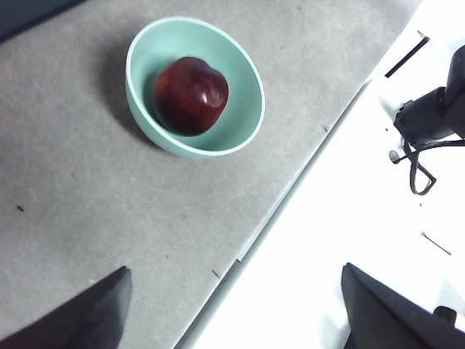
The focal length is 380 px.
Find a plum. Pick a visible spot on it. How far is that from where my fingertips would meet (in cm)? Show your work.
Where the fingertips would meet: pixel (241, 275), depth ≈ 12.3 cm
Plum: pixel (190, 94), depth ≈ 29.8 cm
Forward = object depth - fingertip depth = 29.8 - 12.3 = 17.5 cm
Right of the fingertips ≈ -3.8 cm
Down from the fingertips ≈ -9.9 cm
Straight-line distance = sqrt(forward^2 + right^2 + down^2) = sqrt(17.5^2 + (-3.8)^2 + (-9.9)^2) = 20.5 cm
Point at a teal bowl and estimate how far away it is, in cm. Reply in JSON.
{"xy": [243, 125], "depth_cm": 34.0}
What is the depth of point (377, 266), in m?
0.42
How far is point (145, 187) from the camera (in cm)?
32.0
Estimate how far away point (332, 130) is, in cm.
45.8
